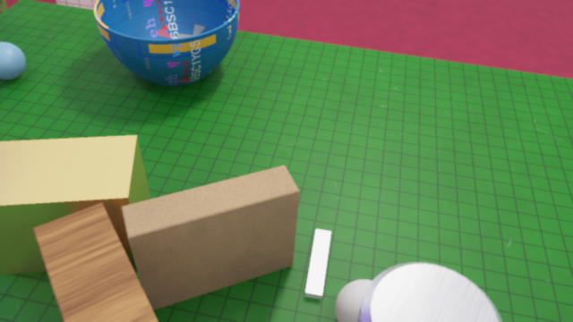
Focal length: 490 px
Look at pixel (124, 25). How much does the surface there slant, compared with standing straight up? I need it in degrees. 24
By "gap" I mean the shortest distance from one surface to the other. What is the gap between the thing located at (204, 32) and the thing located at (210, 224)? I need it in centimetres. 20
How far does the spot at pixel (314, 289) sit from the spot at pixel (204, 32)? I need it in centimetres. 36
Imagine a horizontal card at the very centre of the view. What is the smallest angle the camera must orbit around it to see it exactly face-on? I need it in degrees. 46
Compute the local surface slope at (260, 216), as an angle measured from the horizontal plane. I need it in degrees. 90
